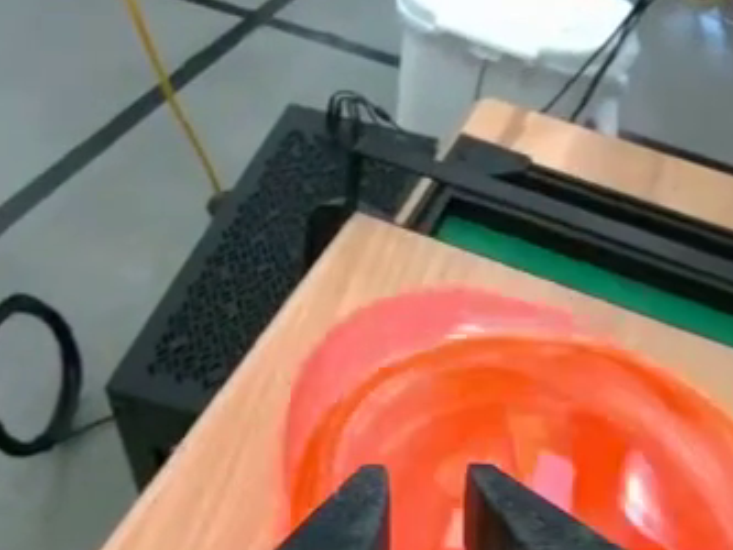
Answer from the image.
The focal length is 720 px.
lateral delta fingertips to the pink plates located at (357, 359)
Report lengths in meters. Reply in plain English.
In the left-right direction, the pink plates located at (357, 359) is displaced from the claw by 0.013 m left.
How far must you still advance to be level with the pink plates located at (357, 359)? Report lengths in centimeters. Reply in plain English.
Only counting the approach direction, the pink plates located at (357, 359) is forward of the fingertip plane by 10.5 cm.
